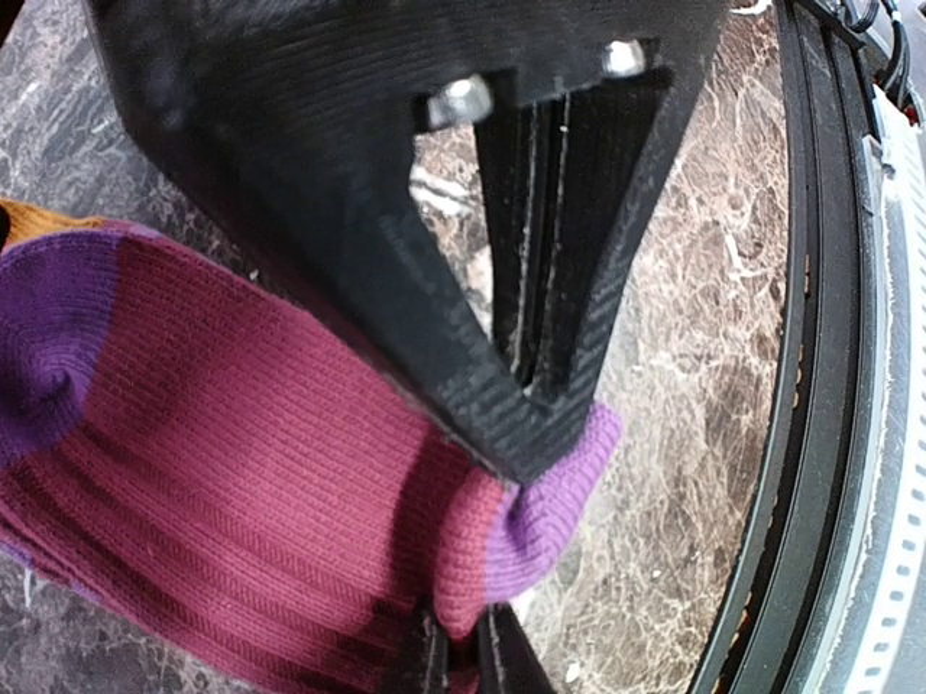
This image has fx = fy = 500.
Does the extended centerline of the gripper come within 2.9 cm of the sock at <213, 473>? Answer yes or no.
No
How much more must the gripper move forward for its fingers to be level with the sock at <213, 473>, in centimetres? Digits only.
0.9
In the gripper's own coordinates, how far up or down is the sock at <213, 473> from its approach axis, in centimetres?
up by 2.6
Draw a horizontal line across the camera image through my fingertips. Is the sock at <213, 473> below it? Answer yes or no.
No
